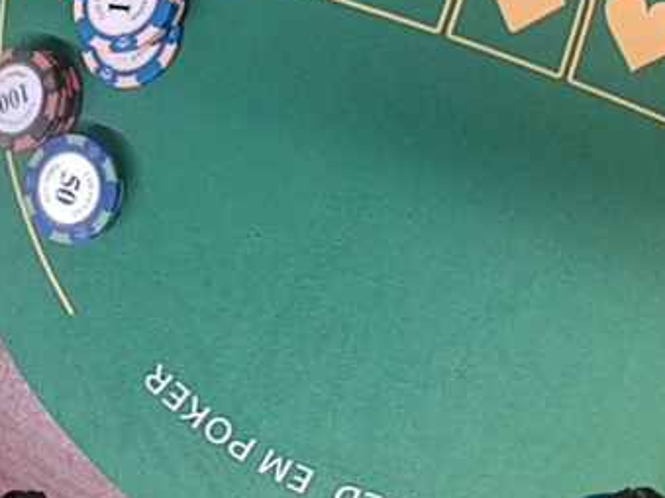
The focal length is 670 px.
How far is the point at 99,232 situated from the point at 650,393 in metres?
0.206

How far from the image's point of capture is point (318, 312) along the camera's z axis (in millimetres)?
229

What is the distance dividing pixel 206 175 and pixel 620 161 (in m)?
0.145

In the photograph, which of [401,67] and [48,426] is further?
[48,426]

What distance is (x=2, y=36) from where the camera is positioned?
0.239 meters

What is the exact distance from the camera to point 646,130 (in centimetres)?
21.3

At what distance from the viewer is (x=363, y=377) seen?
0.229m

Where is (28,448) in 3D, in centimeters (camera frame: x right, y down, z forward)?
(-12.4, 8.5, 24.8)

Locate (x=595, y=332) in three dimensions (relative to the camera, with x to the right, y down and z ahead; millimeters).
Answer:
(91, 30, 219)

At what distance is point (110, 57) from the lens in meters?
0.229

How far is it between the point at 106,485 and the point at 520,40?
0.752ft

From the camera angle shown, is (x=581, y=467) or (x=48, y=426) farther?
(x=48, y=426)

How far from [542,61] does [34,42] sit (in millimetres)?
194

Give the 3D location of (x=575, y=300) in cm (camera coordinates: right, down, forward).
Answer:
(8.4, 1.9, 21.9)

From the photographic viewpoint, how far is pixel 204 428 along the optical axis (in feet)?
0.775

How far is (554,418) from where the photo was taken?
0.222 meters

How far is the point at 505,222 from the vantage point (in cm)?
22.1

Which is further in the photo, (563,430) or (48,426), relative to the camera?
(48,426)

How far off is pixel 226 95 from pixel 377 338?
10.0 cm

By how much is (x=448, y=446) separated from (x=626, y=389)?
0.219 feet

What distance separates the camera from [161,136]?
0.233 metres
